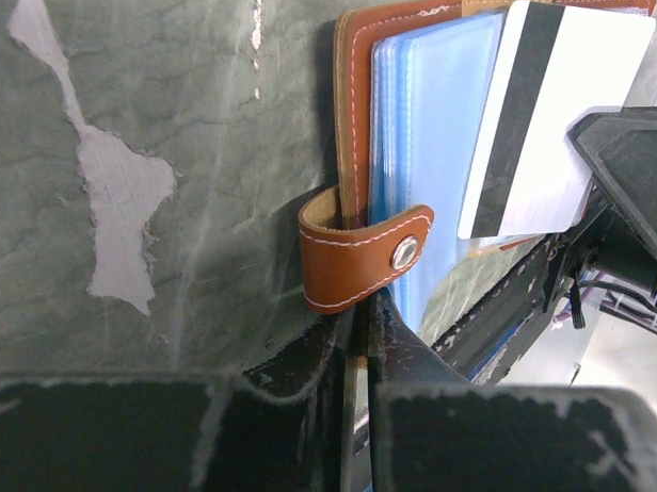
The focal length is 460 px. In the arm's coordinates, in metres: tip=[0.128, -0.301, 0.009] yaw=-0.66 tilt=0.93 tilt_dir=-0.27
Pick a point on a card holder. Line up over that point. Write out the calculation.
Card holder: pixel (357, 255)
Where the gripper would land: (353, 286)
Gap right in the picture ≈ -0.023 m
Gap up in the picture ≈ 0.036 m
Picture right, in the arm's axes = (cos(yaw), sin(yaw)) = (cos(-0.66), sin(-0.66)) = (0.790, -0.613)
Picture up, in the arm's axes = (-sin(yaw), cos(yaw)) = (0.613, 0.790)
Move = gap right · picture right + gap up · picture up = -0.023 · (0.790, -0.613) + 0.036 · (0.613, 0.790) = (0.004, 0.043) m
Goal = tip + move = (0.128, -0.301) + (0.004, 0.043) = (0.132, -0.258) m
Distance to move = √(0.004² + 0.043²) = 0.043 m
Lined up before the move (within 0.02 m)? 0.043 ≥ 0.02, so no
